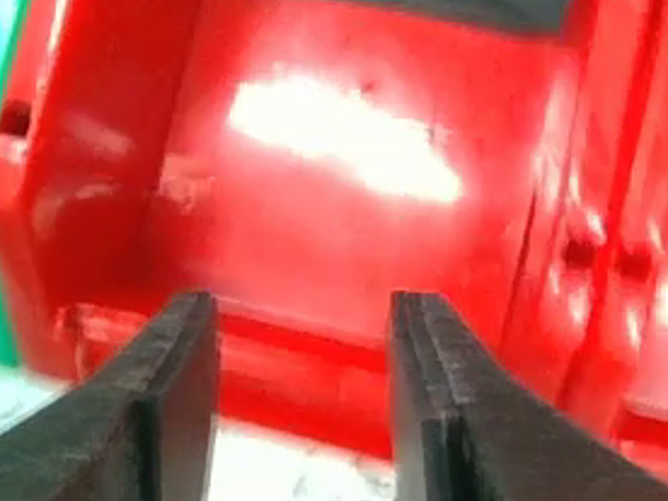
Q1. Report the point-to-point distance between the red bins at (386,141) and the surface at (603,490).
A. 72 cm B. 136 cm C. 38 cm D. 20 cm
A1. D

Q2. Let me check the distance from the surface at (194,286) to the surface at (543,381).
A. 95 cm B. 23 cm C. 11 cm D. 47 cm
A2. C

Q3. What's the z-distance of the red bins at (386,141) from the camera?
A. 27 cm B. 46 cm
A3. A

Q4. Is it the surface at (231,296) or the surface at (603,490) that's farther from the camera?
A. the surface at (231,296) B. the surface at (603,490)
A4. A

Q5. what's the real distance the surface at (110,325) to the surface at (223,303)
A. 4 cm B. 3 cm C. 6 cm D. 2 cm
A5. A

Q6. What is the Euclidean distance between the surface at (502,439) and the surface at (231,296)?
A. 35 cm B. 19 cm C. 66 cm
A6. B

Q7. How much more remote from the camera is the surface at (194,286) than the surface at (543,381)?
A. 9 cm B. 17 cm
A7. A

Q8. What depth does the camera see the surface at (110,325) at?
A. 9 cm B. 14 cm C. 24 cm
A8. C

